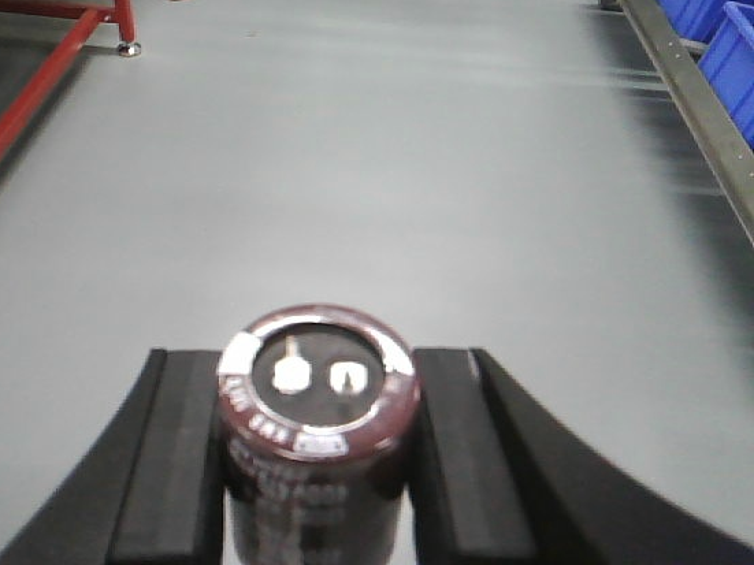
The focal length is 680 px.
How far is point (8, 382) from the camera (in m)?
1.33
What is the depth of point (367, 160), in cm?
187.2
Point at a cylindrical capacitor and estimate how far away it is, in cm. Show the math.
Pixel: (318, 380)
Endpoints: (225, 435), (407, 435)
Span in the image = 407 − 225 = 182 px
True span ≈ 2.9 cm
Depth = focal length × true span / span in the image = 680 × 2.9 / 182 = 10.8 cm
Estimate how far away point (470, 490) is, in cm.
9.9
